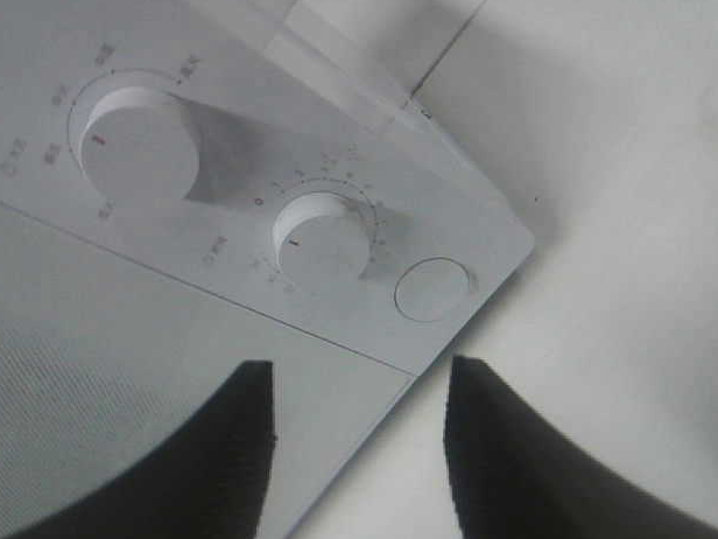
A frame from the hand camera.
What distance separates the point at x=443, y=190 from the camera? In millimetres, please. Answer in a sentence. The range from the camera to the point at x=443, y=190 is 241 mm.
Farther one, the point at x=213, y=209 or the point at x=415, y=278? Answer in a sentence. Of the point at x=213, y=209 and the point at x=415, y=278, the camera is farther from the point at x=415, y=278.
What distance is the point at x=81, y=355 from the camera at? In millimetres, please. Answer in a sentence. In camera coordinates, the point at x=81, y=355 has a depth of 249 mm.
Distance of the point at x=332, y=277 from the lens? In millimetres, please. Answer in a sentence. In camera coordinates, the point at x=332, y=277 has a depth of 232 mm.
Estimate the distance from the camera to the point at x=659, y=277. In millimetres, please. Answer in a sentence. The range from the camera to the point at x=659, y=277 is 231 mm.
